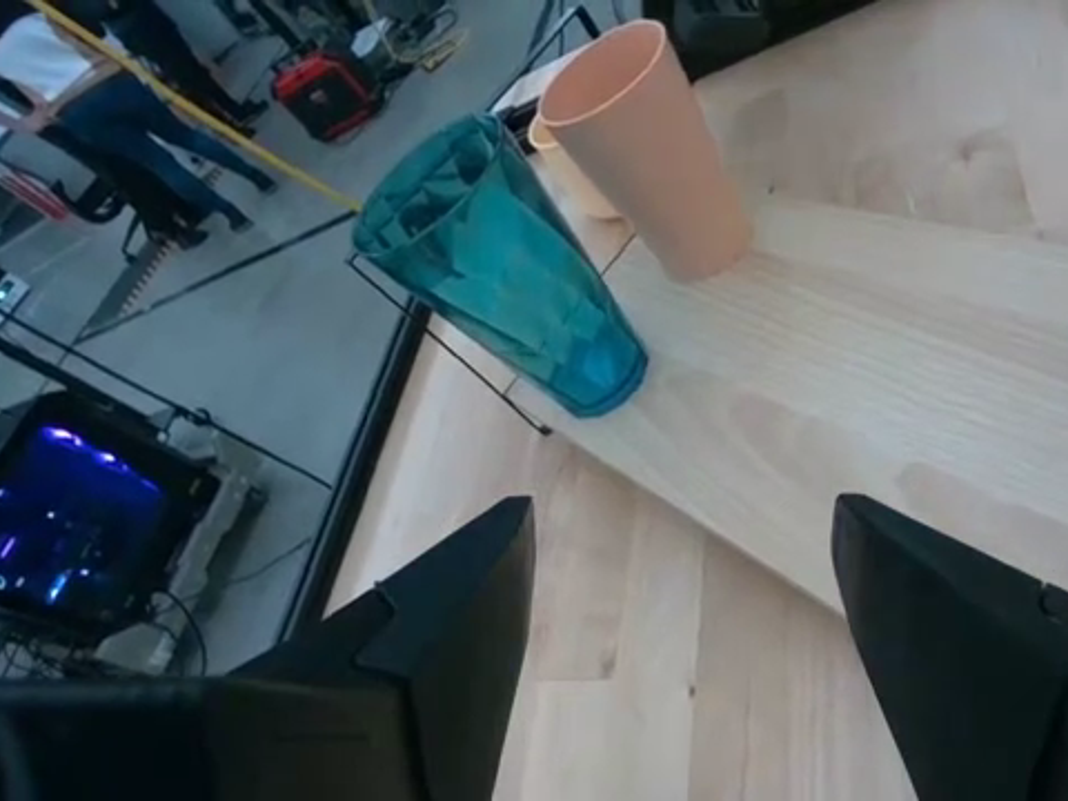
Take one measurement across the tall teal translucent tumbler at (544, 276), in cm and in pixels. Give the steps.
Real size ≈ 16.4 cm
Endpoints: (399, 165), (647, 354)
Apparent size = √((647 - 399)² + (354 - 165)²) = 312 px
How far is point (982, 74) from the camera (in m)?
0.473
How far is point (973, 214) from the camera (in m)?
0.413
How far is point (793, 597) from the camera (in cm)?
34.0
